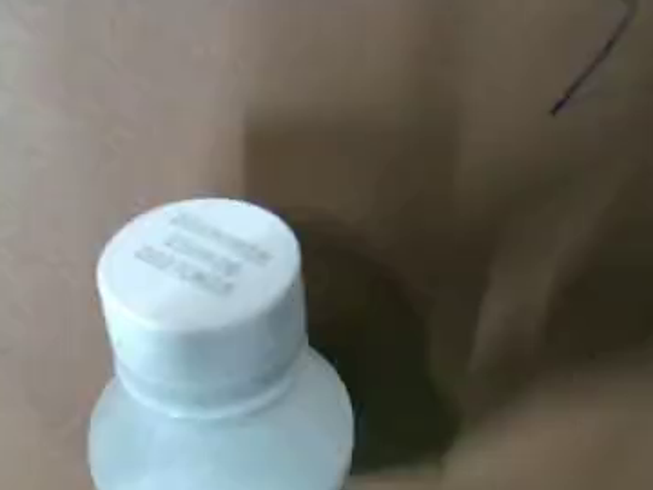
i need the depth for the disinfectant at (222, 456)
10.0 centimetres or so.
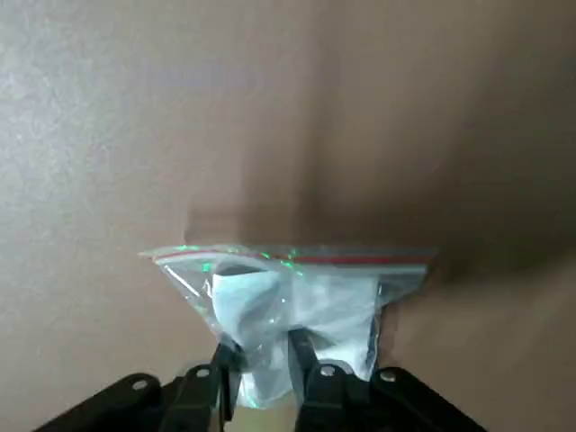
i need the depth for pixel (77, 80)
8.9 centimetres or so.
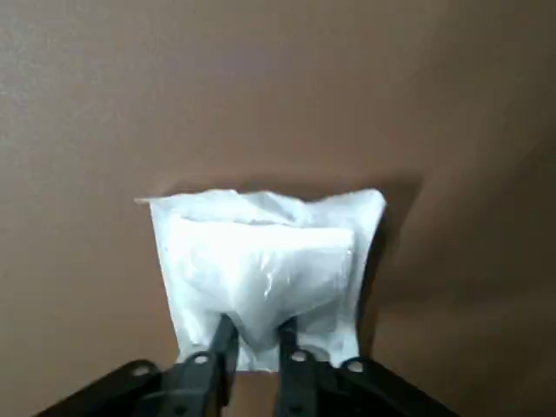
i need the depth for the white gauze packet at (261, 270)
12.2 centimetres or so.
